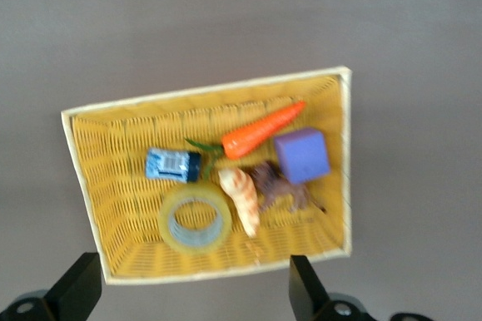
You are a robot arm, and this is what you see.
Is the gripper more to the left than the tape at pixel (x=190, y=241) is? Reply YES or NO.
NO
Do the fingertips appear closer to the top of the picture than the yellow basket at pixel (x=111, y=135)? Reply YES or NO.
NO
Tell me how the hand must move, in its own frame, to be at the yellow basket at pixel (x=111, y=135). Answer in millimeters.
152 millimeters left, 35 millimeters up, 339 millimeters forward
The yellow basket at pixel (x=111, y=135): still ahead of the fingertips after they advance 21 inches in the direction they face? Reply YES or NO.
NO
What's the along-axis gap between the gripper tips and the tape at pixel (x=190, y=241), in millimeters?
342 millimeters
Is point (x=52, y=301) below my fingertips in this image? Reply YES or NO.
YES
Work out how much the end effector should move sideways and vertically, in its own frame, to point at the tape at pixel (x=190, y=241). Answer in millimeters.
33 millimeters left, 136 millimeters down
